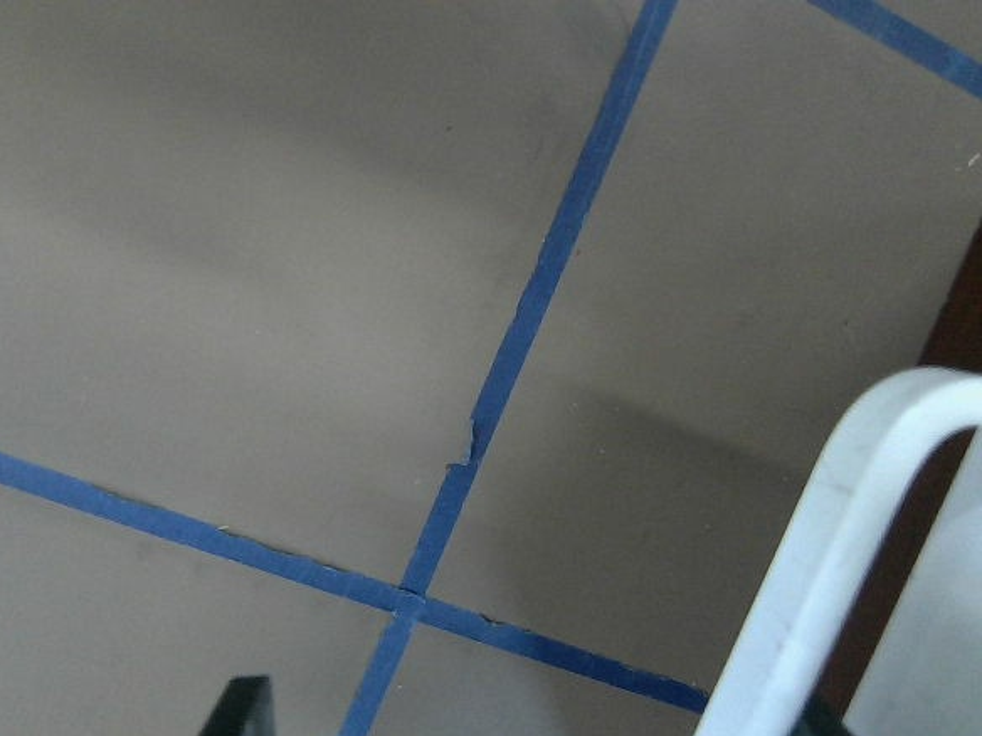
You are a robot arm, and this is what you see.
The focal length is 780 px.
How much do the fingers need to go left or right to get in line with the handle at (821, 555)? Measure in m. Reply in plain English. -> Taken left-right from the claw, the handle at (821, 555) is located 0.057 meters right.
